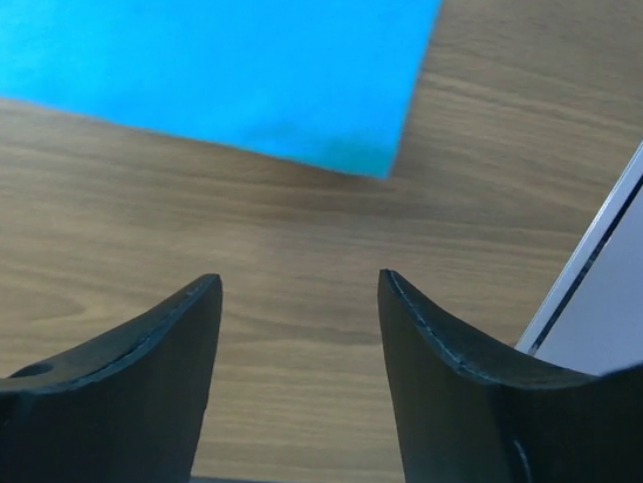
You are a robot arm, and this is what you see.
Q: tool tip to the turquoise cloth seen at (272,46), distance please
A: 75mm
